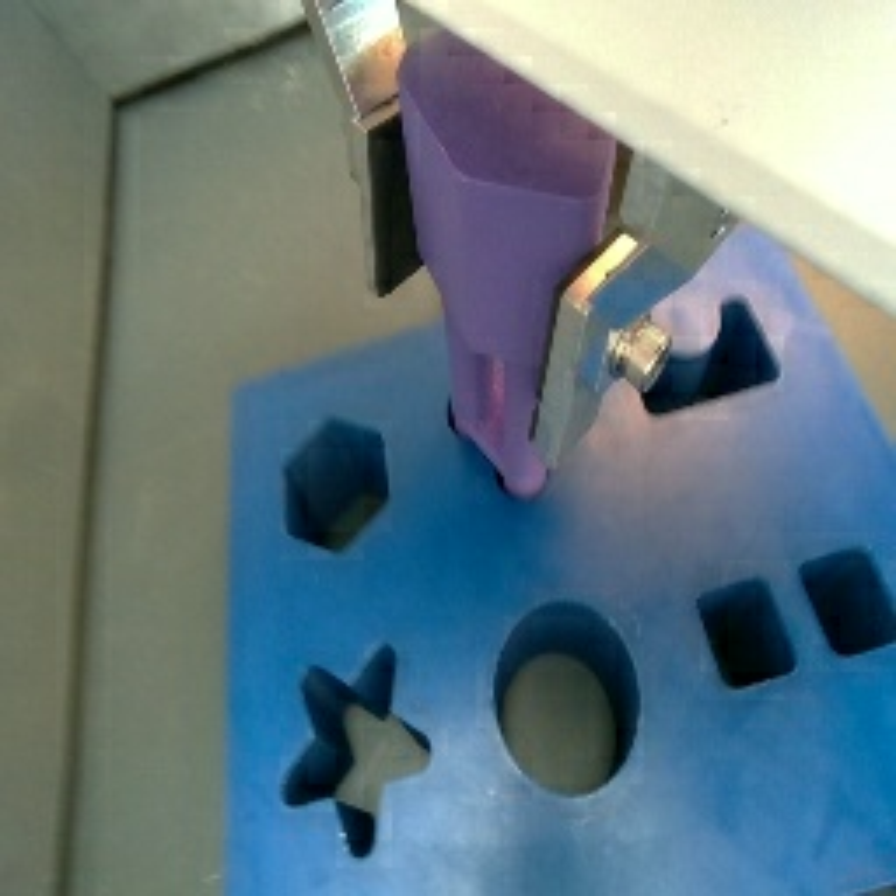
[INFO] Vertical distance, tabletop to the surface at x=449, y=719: 2 inches
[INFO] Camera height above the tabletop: 9 inches
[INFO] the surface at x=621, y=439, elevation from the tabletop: 2 inches
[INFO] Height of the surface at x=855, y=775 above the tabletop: 2 inches
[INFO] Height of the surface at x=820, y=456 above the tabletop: 2 inches
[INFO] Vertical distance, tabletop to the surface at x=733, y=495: 2 inches
